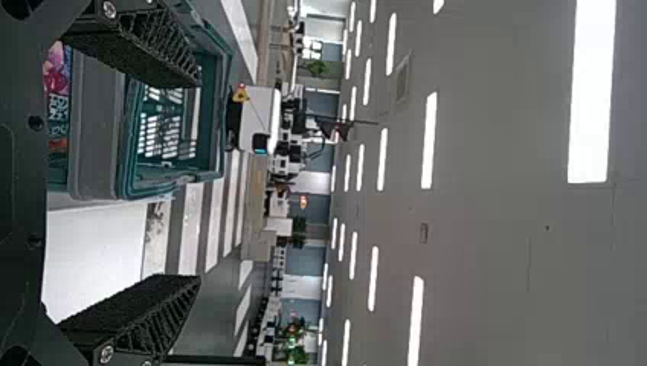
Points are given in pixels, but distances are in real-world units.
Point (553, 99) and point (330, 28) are 11.55 metres apart.
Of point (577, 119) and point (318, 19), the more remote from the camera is point (318, 19).
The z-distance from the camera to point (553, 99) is 2.24 metres.
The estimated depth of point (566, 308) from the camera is 1.97 metres.
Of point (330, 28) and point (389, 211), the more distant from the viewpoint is point (330, 28).
